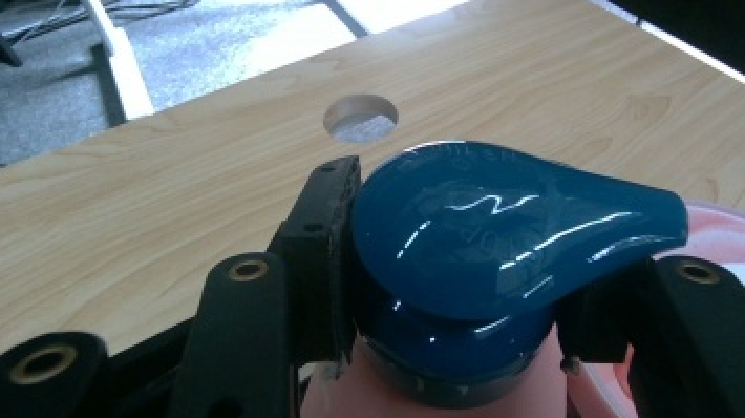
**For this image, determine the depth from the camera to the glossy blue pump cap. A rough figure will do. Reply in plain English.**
Depth: 7 cm.

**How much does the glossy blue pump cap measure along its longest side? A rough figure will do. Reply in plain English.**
close to 6 cm

